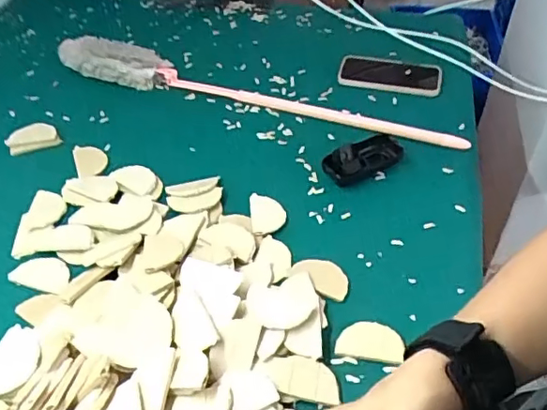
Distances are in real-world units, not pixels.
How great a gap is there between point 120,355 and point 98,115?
447 millimetres

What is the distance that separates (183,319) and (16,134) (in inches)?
16.99

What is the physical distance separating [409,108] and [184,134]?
35.3 cm

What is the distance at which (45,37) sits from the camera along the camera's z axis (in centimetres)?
102.5

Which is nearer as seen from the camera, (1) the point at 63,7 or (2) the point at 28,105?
(2) the point at 28,105

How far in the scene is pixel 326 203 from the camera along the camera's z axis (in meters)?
0.698

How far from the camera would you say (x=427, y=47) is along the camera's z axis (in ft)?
2.964

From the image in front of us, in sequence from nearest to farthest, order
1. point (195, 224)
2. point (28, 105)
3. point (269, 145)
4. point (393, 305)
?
point (393, 305) → point (195, 224) → point (269, 145) → point (28, 105)

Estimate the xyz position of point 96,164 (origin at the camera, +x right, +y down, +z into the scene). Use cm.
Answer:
(-24.6, -5.6, 75.9)

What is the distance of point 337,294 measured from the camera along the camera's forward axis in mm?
598

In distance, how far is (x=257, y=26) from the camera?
40.24 inches

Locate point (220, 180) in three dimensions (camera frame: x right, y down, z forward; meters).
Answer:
(-0.069, -0.032, 0.719)

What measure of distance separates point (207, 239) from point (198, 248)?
15mm

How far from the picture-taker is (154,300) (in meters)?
0.551

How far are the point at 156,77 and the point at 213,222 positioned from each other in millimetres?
335

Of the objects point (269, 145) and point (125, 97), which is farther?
point (125, 97)

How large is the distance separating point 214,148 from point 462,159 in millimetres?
345

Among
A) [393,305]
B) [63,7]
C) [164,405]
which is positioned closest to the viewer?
[164,405]

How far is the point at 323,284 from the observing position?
603 millimetres

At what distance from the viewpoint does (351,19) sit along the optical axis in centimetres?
97.8

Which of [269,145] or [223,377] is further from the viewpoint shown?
[269,145]

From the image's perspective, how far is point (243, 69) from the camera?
0.904 m

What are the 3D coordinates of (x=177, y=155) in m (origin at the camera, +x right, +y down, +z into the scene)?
(-0.138, -0.072, 0.788)
